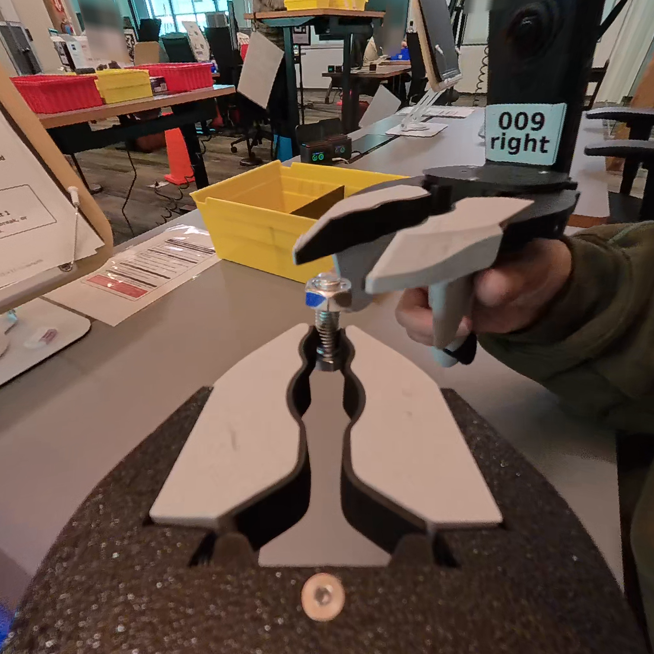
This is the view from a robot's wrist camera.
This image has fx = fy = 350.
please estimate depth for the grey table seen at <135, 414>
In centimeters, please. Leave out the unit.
33.2
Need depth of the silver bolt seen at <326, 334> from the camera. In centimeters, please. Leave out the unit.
12.6
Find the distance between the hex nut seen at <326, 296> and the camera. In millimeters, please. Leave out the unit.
122
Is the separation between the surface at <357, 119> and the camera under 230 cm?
no
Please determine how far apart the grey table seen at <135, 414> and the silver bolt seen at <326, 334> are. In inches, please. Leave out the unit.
11.4
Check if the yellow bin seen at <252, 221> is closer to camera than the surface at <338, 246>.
no
